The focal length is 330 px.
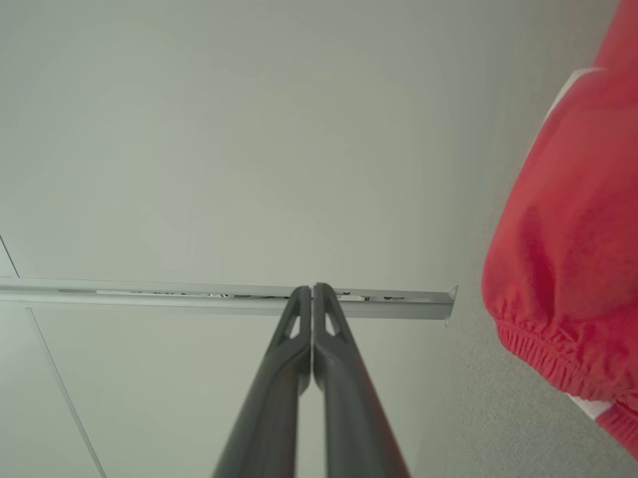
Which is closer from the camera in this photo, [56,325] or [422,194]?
[422,194]

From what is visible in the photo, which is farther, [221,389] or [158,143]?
[221,389]

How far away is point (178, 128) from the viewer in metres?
0.62

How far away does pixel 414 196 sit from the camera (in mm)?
652

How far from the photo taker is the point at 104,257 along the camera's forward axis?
728 mm

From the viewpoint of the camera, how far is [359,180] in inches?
25.36

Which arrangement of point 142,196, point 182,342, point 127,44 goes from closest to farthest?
point 127,44, point 142,196, point 182,342

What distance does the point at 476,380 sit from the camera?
0.32m

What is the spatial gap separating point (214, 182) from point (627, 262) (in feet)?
2.12

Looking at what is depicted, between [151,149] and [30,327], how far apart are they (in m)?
0.63

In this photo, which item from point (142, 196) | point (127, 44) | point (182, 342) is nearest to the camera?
point (127, 44)

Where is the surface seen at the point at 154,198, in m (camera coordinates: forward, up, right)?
(0.674, 0.084, -0.339)

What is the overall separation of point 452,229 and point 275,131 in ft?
1.31

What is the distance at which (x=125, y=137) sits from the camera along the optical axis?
631 millimetres

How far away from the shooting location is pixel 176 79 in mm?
591

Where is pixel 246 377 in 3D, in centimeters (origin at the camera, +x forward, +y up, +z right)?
(82.9, -36.1, -18.9)

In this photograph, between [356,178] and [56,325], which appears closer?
[356,178]

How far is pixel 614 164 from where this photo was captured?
10.2cm

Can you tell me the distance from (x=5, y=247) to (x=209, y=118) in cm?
59.4

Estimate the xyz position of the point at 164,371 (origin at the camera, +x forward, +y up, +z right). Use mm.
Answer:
(839, -353, -413)

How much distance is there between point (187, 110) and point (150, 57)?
10.1 centimetres

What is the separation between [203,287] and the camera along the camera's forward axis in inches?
29.43

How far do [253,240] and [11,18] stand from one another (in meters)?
0.58
